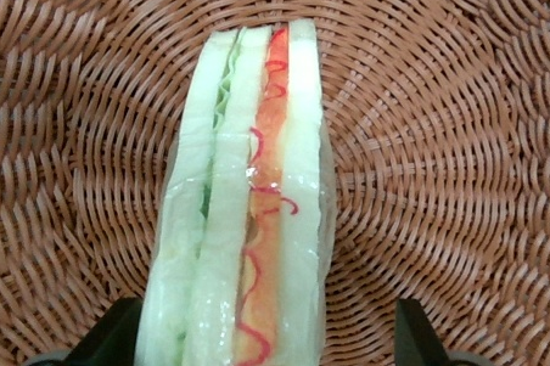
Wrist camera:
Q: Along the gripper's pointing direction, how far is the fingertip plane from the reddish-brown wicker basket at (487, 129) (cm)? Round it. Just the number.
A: 7
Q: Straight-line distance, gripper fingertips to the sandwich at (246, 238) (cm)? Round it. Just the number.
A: 4
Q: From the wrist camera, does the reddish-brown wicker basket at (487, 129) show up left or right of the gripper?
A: right
